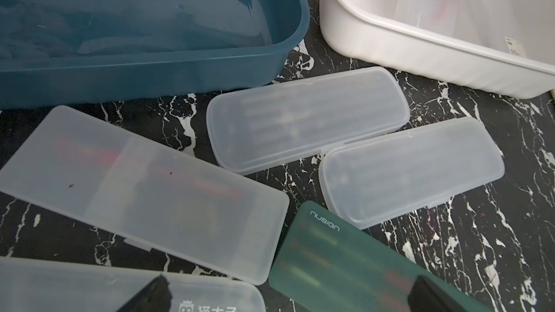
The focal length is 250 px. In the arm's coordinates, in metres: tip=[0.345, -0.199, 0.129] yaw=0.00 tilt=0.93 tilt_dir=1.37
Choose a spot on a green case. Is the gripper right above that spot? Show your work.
Green case: pixel (336, 271)
Where the gripper would land: (261, 280)
Offset right in the picture ≈ 0.059 m
Offset up in the picture ≈ 0.006 m
Picture right, in the arm's axes = (cos(yaw), sin(yaw)) = (cos(0.00), sin(0.00)) = (1.000, 0.000)
Picture up, in the arm's axes = (-sin(yaw), cos(yaw)) = (0.000, 1.000)
Move = offset right × picture right + offset up × picture up = 0.059 × (1.000, 0.000) + 0.006 × (0.000, 1.000) = (0.059, 0.006) m
Target = tip + move = (0.345, -0.199) + (0.059, 0.006) = (0.404, -0.193) m
Length of the move = √(0.059² + 0.006²) = 0.059 m
Lined up (within 0.02 m)? 0.059 ≥ 0.02, so no
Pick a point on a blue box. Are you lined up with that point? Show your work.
Blue box: pixel (82, 16)
Where the gripper would land: (261, 280)
Offset right in the picture ≈ -0.185 m
Offset up in the picture ≈ 0.220 m
Picture right, in the arm's axes = (cos(yaw), sin(yaw)) = (cos(0.00), sin(0.00)) = (1.000, 0.000)
Picture up, in the arm's axes = (-sin(yaw), cos(yaw)) = (0.000, 1.000)
Move = offset right × picture right + offset up × picture up = -0.185 × (1.000, 0.000) + 0.220 × (0.000, 1.000) = (-0.185, 0.220) m
Target = tip + move = (0.345, -0.199) + (-0.185, 0.220) = (0.160, 0.021) m
Length of the move = √((-0.185)² + 0.220²) = 0.287 m
Lined up (within 0.02 m)? 0.287 ≥ 0.02, so no
